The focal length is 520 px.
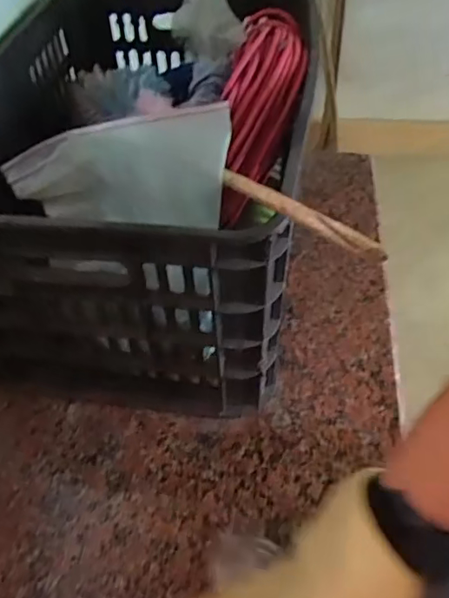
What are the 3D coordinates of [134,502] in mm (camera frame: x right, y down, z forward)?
(-87, 196, 501)

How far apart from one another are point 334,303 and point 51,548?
1.349 feet

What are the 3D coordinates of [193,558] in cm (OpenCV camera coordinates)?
(-2.8, 23.3, 46.6)

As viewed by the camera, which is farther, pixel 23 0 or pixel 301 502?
pixel 23 0

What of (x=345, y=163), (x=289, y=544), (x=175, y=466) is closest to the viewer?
(x=289, y=544)

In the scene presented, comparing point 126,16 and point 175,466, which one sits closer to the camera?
point 175,466

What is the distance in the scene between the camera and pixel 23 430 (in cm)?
55.6

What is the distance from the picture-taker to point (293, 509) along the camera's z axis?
19.23 inches

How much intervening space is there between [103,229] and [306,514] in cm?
32.1

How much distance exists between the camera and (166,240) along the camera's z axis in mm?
367

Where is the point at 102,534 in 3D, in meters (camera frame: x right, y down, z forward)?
(-0.113, 0.218, 0.481)

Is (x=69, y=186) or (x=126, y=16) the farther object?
(x=126, y=16)

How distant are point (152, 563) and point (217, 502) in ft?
0.256

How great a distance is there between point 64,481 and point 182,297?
0.239m

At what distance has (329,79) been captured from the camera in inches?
71.09

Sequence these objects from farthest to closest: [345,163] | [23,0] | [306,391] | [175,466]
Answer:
[345,163] > [23,0] > [306,391] > [175,466]

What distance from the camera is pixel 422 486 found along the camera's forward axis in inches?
13.35

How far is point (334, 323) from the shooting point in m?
0.637

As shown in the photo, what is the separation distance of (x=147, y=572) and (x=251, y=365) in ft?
0.671

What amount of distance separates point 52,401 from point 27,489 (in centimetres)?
9.7

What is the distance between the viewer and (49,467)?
52.5cm

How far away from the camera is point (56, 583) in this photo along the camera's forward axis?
456 millimetres

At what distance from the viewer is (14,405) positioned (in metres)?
0.573
